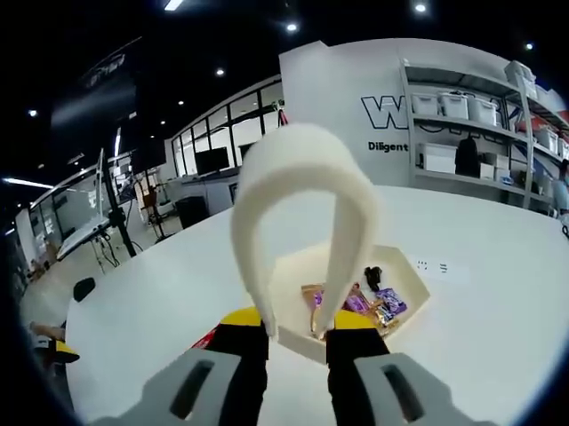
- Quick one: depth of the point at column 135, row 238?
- 2.767 meters.
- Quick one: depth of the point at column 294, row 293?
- 0.245 meters.
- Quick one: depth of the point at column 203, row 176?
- 2.508 meters.
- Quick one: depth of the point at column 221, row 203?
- 2.105 meters.
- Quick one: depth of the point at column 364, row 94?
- 1.787 meters.
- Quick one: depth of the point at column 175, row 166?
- 4.849 meters.
